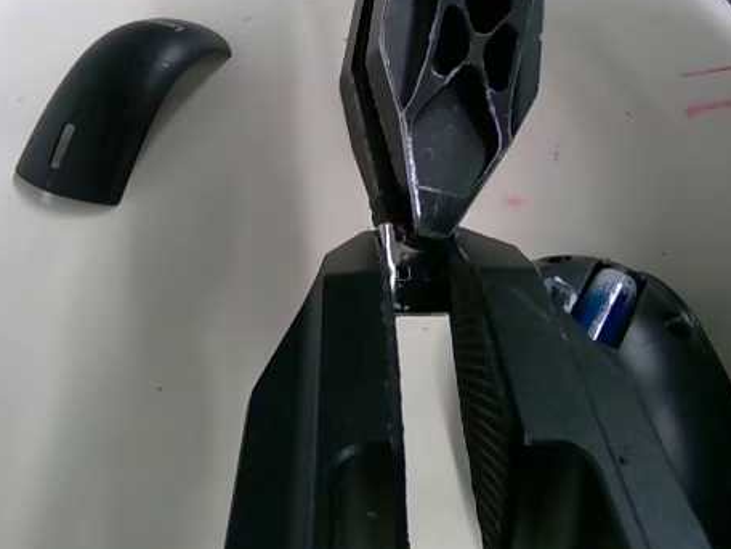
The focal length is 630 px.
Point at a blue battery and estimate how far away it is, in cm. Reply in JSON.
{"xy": [609, 300], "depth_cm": 17.7}
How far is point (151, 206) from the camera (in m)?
0.266
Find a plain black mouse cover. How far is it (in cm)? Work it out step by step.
Pixel: (117, 106)
Endpoints: (51, 193), (181, 20)
Apparent size = sqrt((181 - 51)^2 + (193 - 20)^2) = 216 px
True size ≈ 9.8 cm
Depth = focal length * true size / apparent size = 630 * 9.8 / 216 = 28.6 cm
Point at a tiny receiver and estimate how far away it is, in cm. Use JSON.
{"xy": [393, 256], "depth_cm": 9.2}
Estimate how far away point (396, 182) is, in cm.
9.6
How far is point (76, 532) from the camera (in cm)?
18.6
